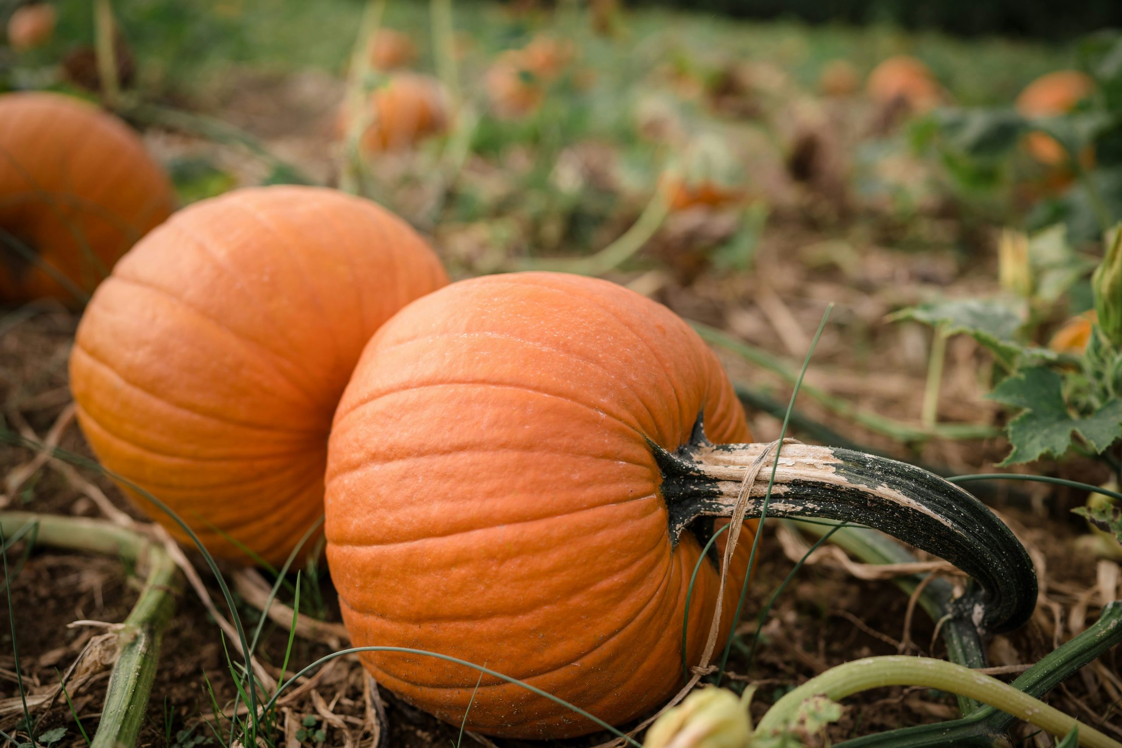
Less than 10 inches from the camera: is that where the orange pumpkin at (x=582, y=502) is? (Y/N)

N

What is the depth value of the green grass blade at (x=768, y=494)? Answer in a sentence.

The camera sees the green grass blade at (x=768, y=494) at a depth of 17.8 inches.

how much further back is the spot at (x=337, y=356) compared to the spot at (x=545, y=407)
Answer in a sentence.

Relative to the spot at (x=545, y=407), the spot at (x=337, y=356) is further back by 4.3 inches.

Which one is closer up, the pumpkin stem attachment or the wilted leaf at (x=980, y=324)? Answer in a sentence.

Of the wilted leaf at (x=980, y=324) and the pumpkin stem attachment, the one nearer the lens is the pumpkin stem attachment.

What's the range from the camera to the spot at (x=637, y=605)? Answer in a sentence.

The spot at (x=637, y=605) lies at roughly 17.8 inches from the camera.

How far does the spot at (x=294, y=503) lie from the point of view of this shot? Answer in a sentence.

The spot at (x=294, y=503) is at a depth of 23.1 inches.

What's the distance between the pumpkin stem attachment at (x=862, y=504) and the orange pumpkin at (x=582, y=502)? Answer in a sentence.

The Euclidean distance from the pumpkin stem attachment at (x=862, y=504) to the orange pumpkin at (x=582, y=502) measures 5.3 inches.

